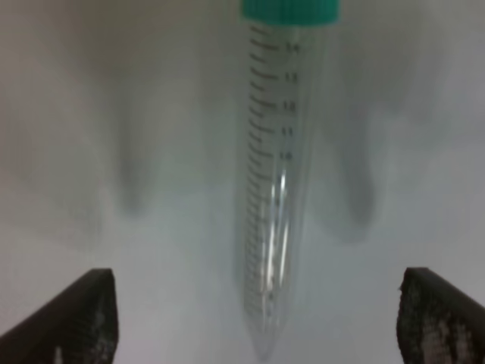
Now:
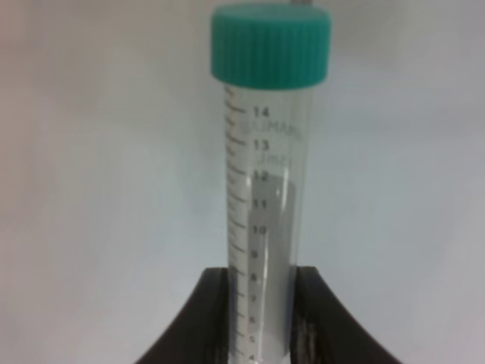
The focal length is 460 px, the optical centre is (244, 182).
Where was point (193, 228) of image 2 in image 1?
[146, 257]
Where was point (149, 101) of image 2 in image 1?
[80, 88]
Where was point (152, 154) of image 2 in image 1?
[86, 162]
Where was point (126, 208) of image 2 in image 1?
[50, 233]
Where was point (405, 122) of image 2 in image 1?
[432, 124]
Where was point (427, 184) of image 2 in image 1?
[449, 201]
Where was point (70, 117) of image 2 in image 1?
out of view
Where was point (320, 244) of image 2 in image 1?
[311, 273]
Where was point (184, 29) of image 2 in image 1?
out of view
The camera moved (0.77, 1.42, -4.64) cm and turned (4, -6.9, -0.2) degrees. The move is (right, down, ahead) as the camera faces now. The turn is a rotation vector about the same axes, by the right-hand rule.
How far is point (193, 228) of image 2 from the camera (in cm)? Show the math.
Same point in image 1: (146, 257)
Lens distortion: small
Without the rotation = (146, 257) rotated by (-4, 6.9, 0.2) degrees = (201, 289)
Disparity in y = 289 − 228 = 61 px
Pixels from centre = 289 − 182 = 107 px
Depth = (focal length × move down − pixels from centre × move ahead) / disparity = (460 × 1.42 − 107 × (-4.64)) / 61 = (653.2 − (-496.48)) / 61 = 1149.68 / 61 = 18.8 cm
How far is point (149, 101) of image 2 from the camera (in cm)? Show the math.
Same point in image 1: (80, 88)
Lens distortion: small
Without the rotation = (80, 88) rotated by (-4, 6.9, 0.2) degrees = (142, 123)
Disparity in y = 123 − 101 = 22 px
Pixels from centre = 123 − 182 = -59 px
Depth = (focal length × move down − pixels from centre × move ahead) / disparity = (460 × 1.42 − (-59) × (-4.64)) / 22 = (653.2 − 273.76) / 22 = 379.44 / 22 = 17.2 cm
